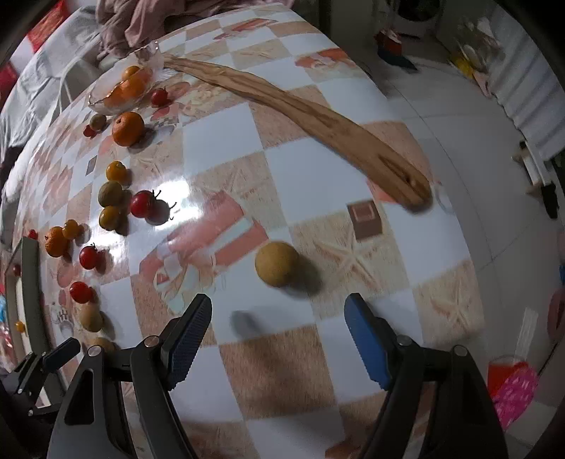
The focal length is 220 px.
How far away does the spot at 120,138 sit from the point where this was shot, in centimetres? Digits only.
15.9
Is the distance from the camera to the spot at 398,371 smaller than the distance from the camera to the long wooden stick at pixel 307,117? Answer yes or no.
Yes
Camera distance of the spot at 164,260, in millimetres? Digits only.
145
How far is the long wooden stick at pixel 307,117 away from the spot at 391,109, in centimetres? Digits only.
8.4
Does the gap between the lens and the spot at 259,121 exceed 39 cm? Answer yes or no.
No
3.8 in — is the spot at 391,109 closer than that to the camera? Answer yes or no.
No
